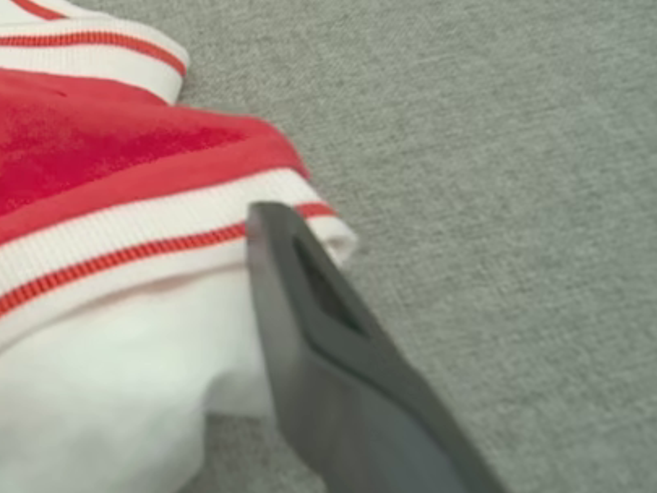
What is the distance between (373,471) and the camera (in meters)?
0.078

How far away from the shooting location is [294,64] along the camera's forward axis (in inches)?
7.07

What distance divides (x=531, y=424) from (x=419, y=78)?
0.075 meters

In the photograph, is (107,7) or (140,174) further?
(107,7)

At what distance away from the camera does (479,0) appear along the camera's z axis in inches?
7.77

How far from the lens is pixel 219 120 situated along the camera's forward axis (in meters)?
0.133

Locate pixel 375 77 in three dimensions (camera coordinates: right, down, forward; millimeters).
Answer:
(10, -36, 179)

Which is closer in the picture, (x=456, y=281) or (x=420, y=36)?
(x=456, y=281)

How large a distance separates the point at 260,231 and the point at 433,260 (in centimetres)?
5.7

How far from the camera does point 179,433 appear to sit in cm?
10.3

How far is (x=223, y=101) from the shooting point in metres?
0.171

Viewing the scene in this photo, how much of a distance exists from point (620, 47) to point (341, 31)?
0.182ft

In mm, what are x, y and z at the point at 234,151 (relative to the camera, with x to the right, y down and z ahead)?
(-14, -15, 127)

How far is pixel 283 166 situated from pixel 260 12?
0.076 meters

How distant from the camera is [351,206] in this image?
0.516 feet

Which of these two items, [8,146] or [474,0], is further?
[474,0]

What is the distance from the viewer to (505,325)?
0.482 feet
